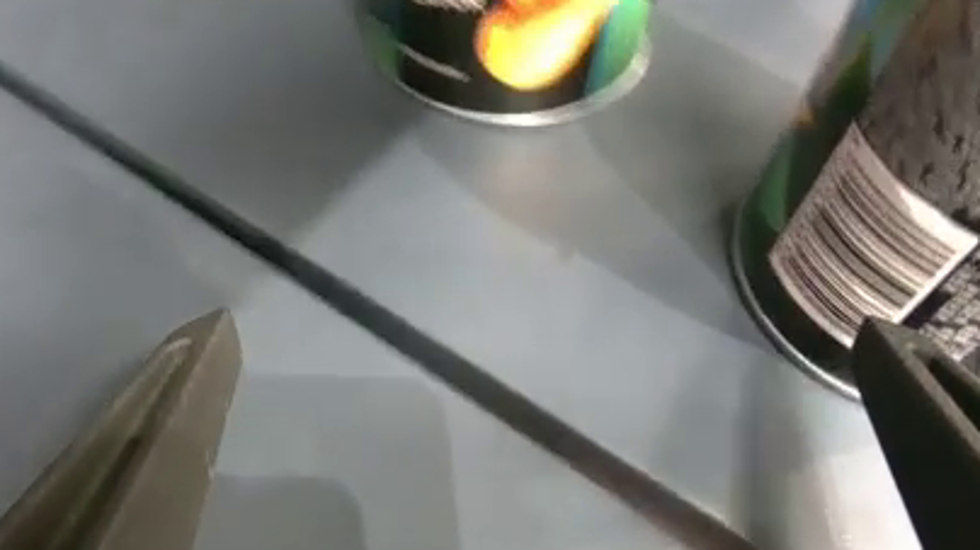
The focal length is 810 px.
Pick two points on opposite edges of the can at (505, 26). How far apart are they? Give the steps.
Actual size ≈ 6.4 cm
Edge pixels: (365, 26), (646, 26)
Size in pixels = 646 − 365 = 281 px
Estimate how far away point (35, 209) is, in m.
0.162
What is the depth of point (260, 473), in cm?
13.6
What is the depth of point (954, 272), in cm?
11.6
